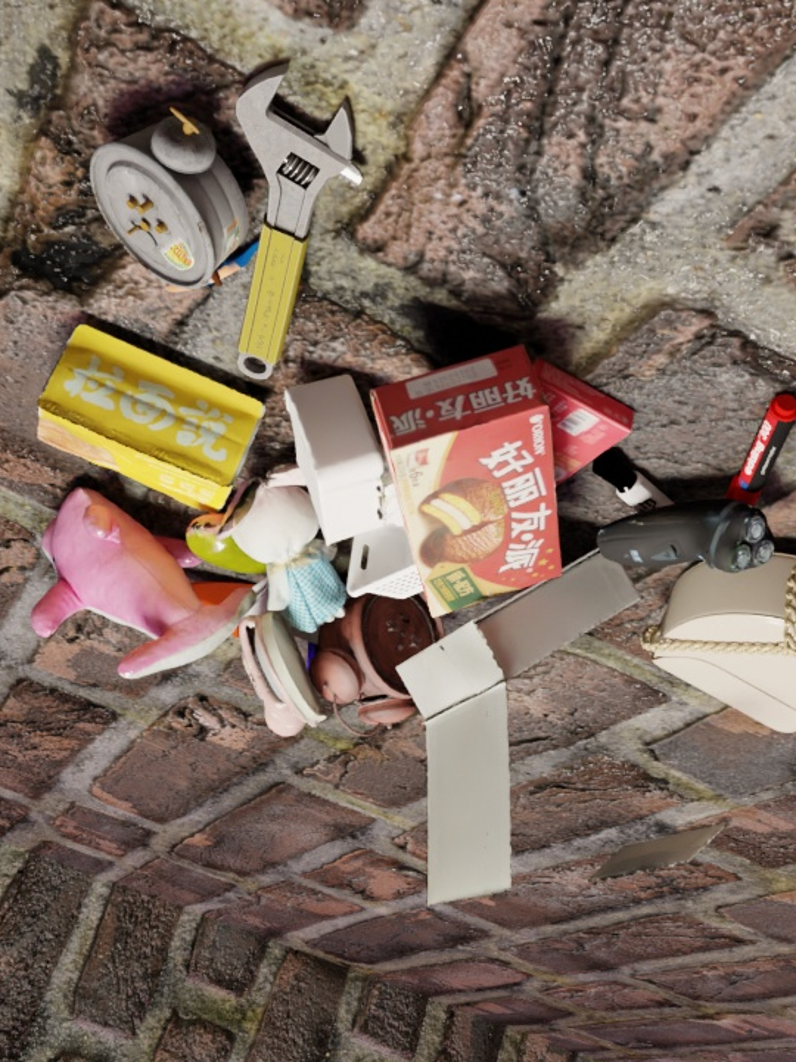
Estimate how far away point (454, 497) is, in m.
0.973
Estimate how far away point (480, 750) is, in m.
1.047
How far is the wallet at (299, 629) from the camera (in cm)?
135.4
